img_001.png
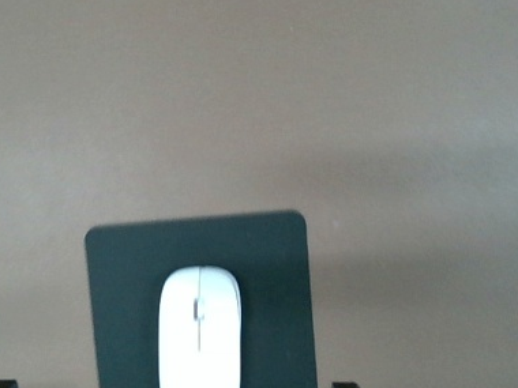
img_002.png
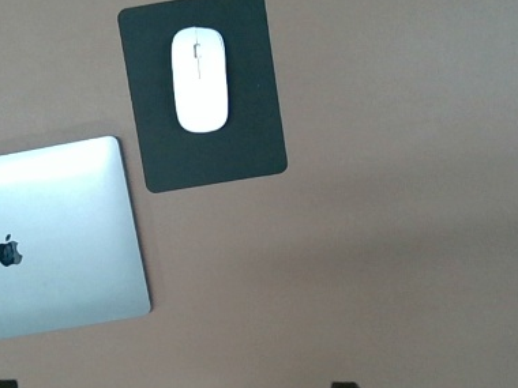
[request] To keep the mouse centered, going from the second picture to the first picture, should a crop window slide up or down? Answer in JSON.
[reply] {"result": "down"}
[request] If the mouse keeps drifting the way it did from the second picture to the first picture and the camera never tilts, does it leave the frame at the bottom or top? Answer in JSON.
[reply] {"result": "bottom"}
